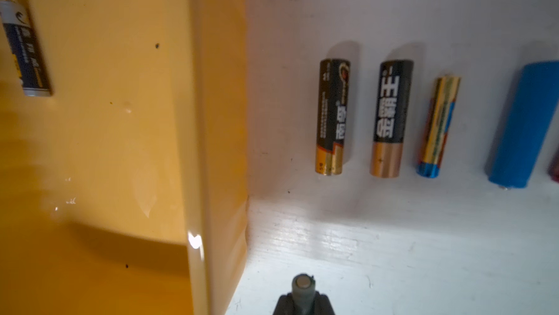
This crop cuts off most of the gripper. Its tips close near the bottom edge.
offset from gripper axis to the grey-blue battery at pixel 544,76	right by 0.095m and up by 0.086m
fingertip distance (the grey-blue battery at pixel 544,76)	0.132m
